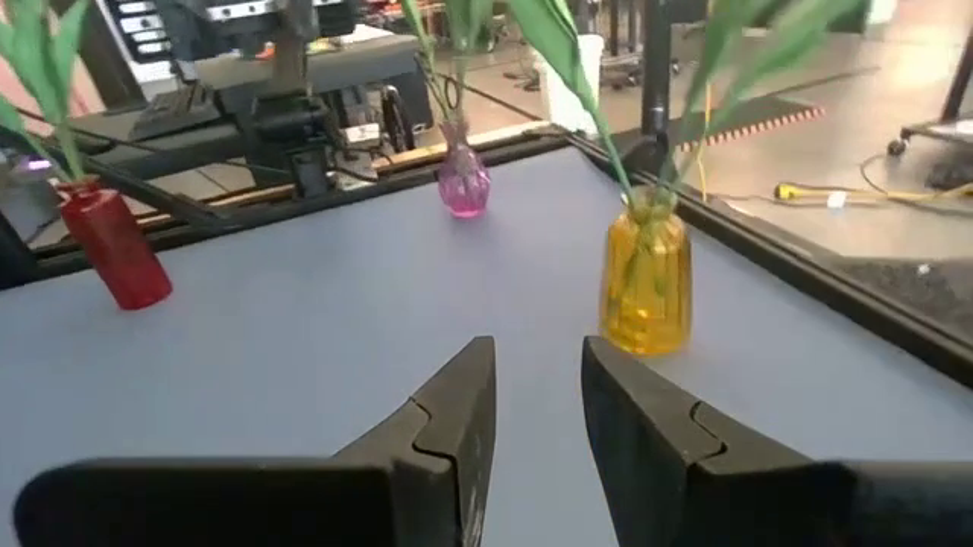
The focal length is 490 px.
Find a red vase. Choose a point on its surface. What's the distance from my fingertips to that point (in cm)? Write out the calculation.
Where the fingertips would meet: pixel (541, 359), depth ≈ 10.9 cm
Red vase: pixel (99, 219), depth ≈ 45.9 cm
Ahead = object depth - fingertip depth = 45.9 - 10.9 = 35.0 cm
Right of the fingertips ≈ -38.4 cm
Down from the fingertips ≈ -7.2 cm
Distance = √(ahead² + right² + down²) = √(35.0² + (-38.4)² + (-7.2)²) = 52.5 cm
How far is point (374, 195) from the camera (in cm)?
68.4
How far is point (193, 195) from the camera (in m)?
0.755
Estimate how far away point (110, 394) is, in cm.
39.9
